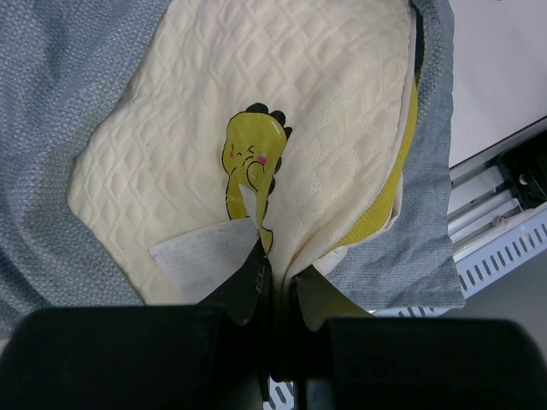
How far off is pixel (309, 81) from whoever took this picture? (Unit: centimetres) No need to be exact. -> About 14 cm from the camera.
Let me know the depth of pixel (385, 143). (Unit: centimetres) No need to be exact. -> Roughly 12 cm from the viewpoint.
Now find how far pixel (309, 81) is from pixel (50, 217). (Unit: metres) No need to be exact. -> Looks like 0.19 m.
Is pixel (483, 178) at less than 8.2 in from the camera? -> No
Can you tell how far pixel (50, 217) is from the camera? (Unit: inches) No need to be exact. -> It's roughly 8 in from the lens.
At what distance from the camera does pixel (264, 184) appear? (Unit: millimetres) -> It's roughly 125 mm from the lens.
